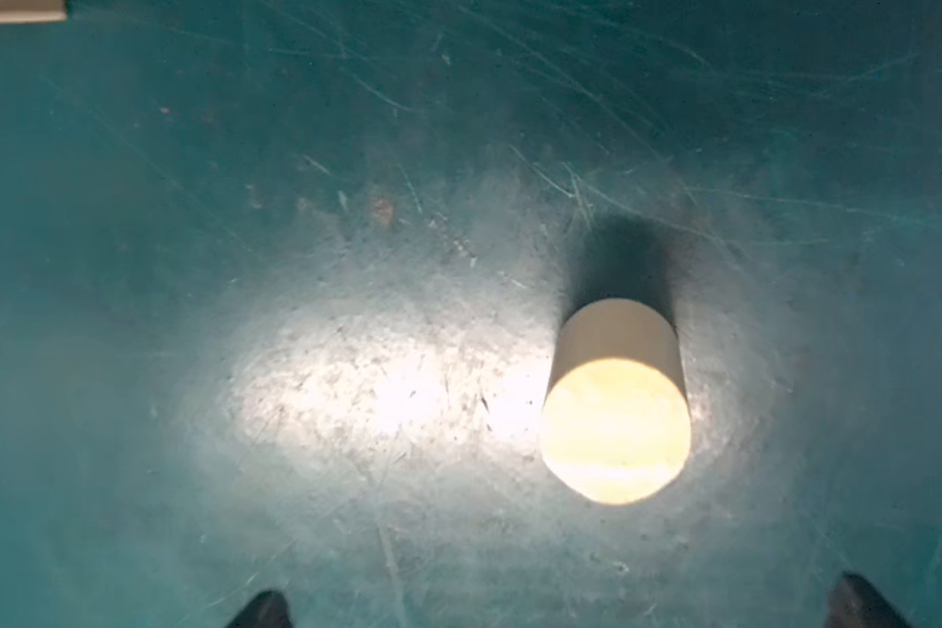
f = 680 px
1. Planning a pinch grasp on the tan short cylinder @ x=619, y=402: how wide is it in centimeters? A rough figure will do.
3 cm
2. Can you tell how far the tan short cylinder @ x=619, y=402 is from the camera in centimeters? A rough figure will do.
13 cm
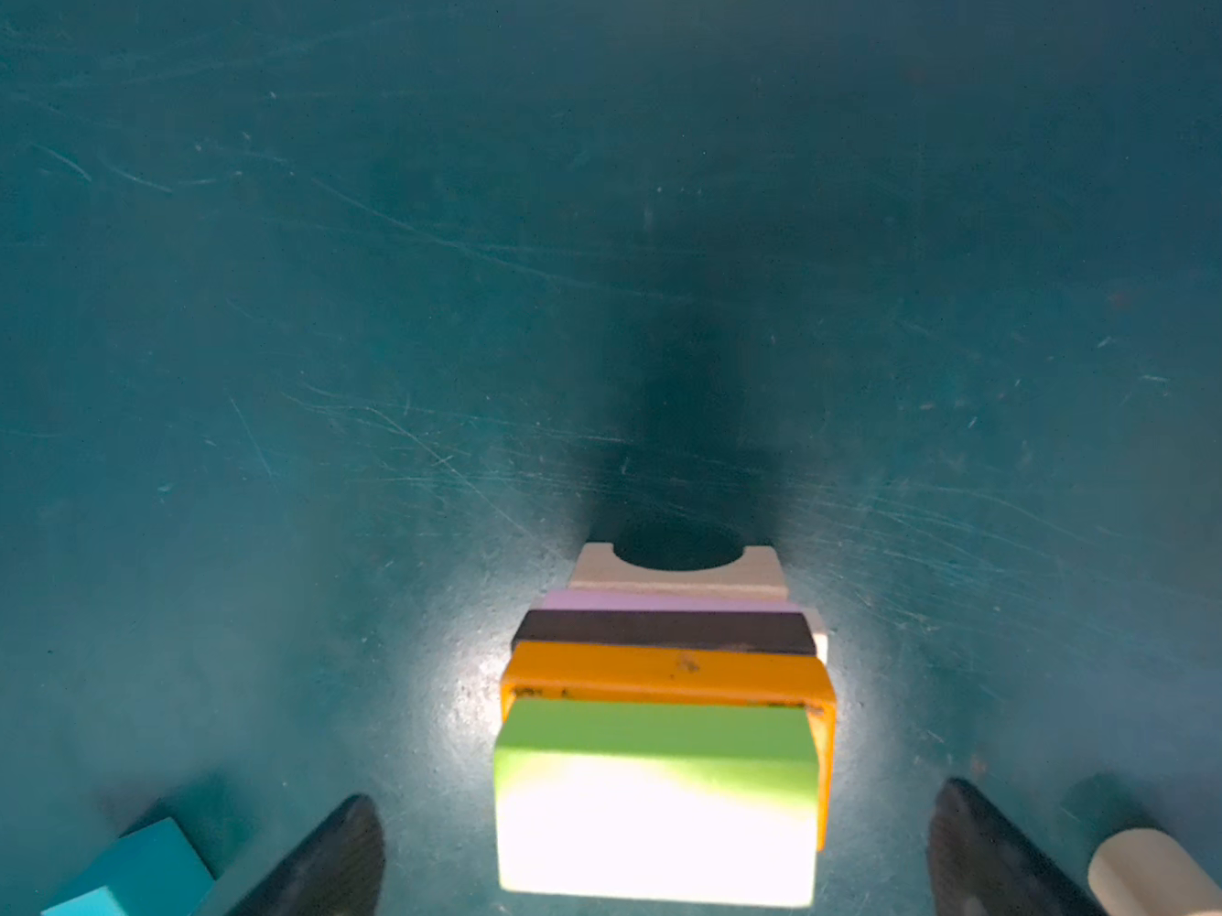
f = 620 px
3. Can you tell how far the smooth tan cylinder @ x=1161, y=899 is from the camera in centimeters? A rough figure will do.
18 cm
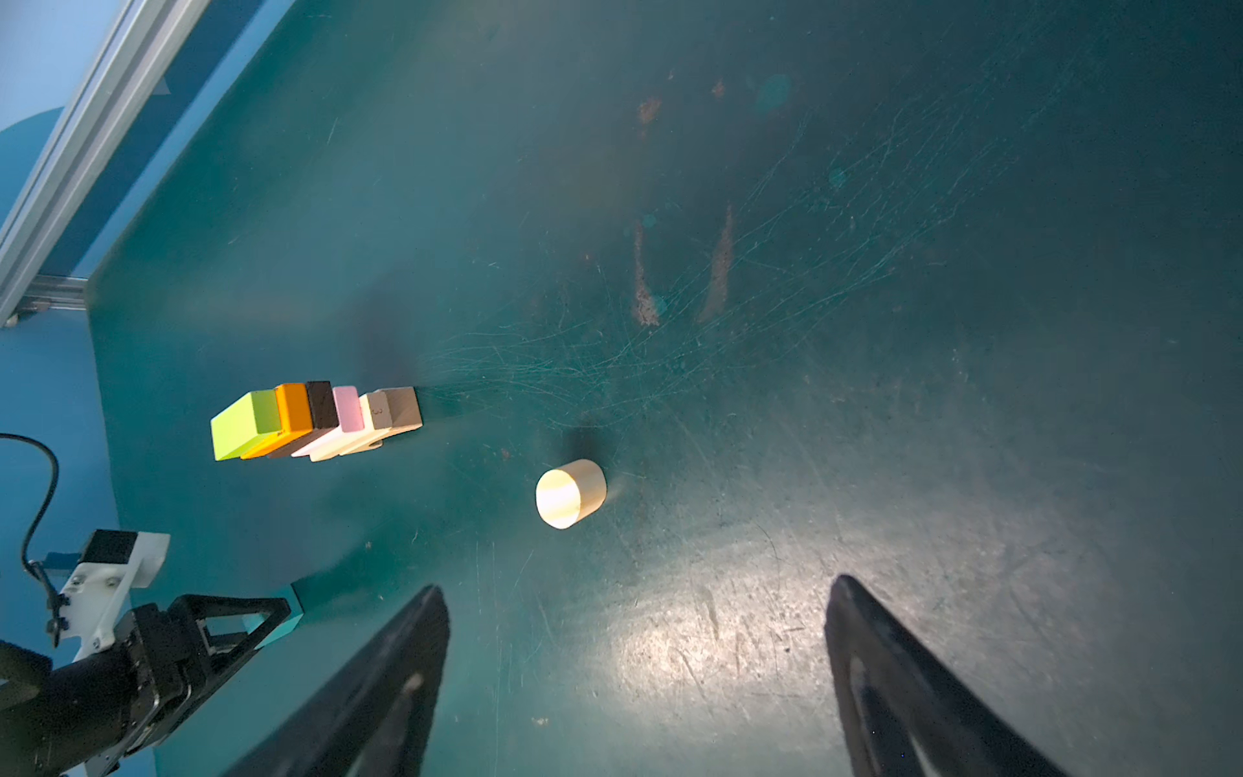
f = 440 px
4. Can you tell how far the smooth tan cylinder @ x=571, y=489 is from the camera in centimeters? A rough figure will do.
24 cm
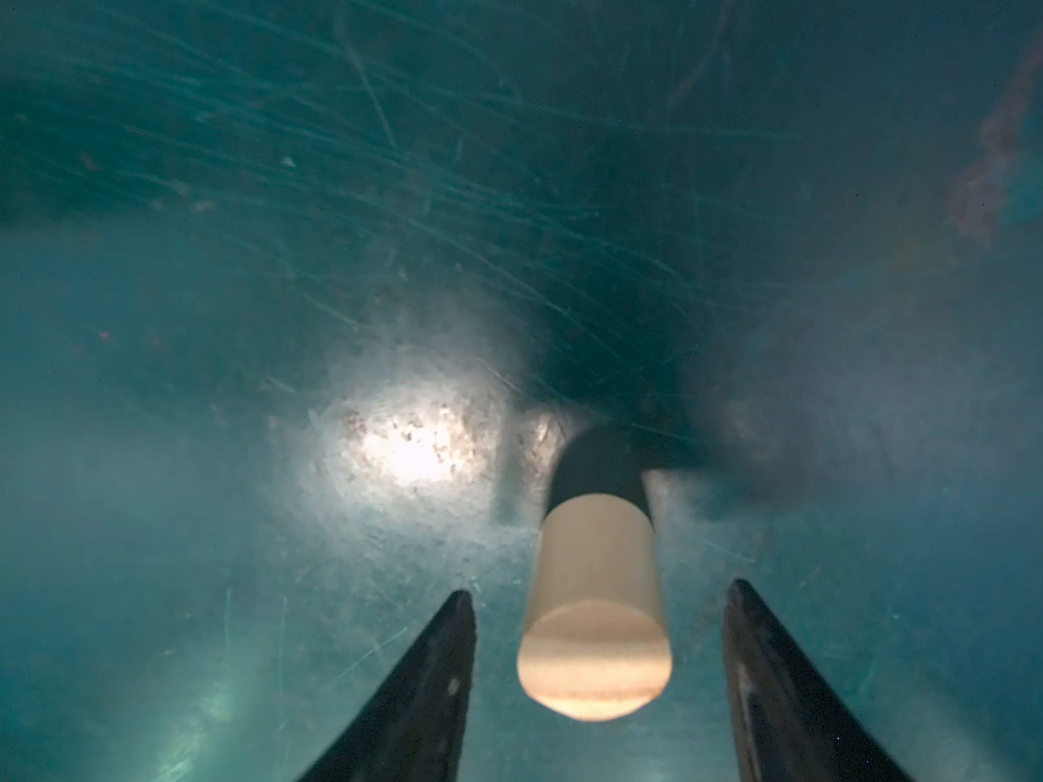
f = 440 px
5. Can you tell how far the tan cylinder @ x=594, y=651 is from the camera in centimeters? A rough figure will do.
8 cm
